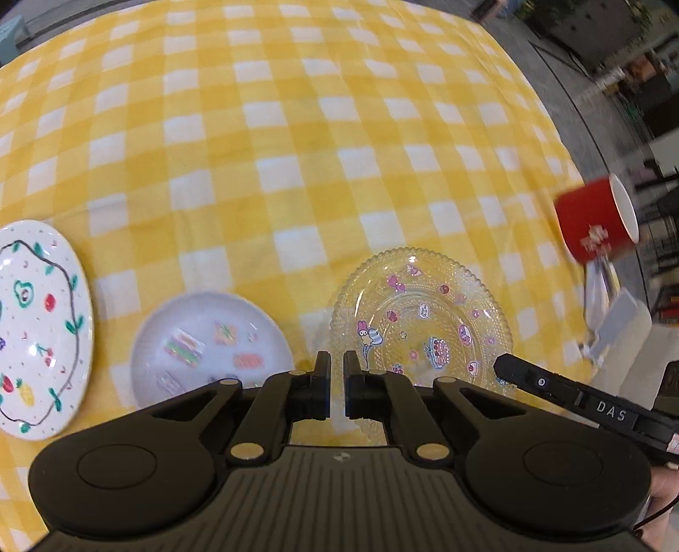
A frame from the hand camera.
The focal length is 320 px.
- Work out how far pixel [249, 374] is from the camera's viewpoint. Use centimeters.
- Its depth is about 17.6 cm.
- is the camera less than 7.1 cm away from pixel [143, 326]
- No.
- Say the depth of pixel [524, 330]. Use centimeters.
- Approximately 26.5 cm.
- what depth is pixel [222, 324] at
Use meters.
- 0.174 m, roughly.
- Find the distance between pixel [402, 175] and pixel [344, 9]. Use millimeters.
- I'd say 241 mm.
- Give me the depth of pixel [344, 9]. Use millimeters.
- Roughly 272 mm.
